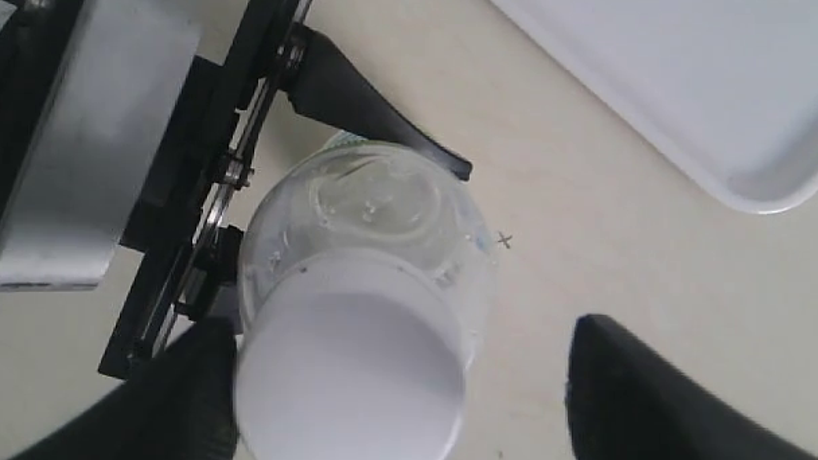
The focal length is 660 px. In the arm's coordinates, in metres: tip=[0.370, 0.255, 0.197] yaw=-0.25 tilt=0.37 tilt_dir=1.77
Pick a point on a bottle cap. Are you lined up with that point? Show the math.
Bottle cap: pixel (349, 401)
Spot straight below the gripper: (407, 366)
Error right in the image ≈ -0.008 m
Error up in the image ≈ -0.003 m
Image right, in the arm's axes = (cos(yaw), sin(yaw)) = (cos(-0.25), sin(-0.25)) = (0.969, -0.247)
Image up, in the arm's axes = (-sin(yaw), cos(yaw)) = (0.247, 0.969)
Move = error right × image right + error up × image up = -0.008 × (0.969, -0.247) + (-0.003) × (0.247, 0.969) = (-0.008, -0.001) m
Target = tip + move = (0.370, 0.255) + (-0.008, -0.001) = (0.362, 0.254) m
Distance to move = √((-0.008)² + (-0.001)²) = 0.008 m
Lined up (within 0.02 m)? 0.008 < 0.02, so yes
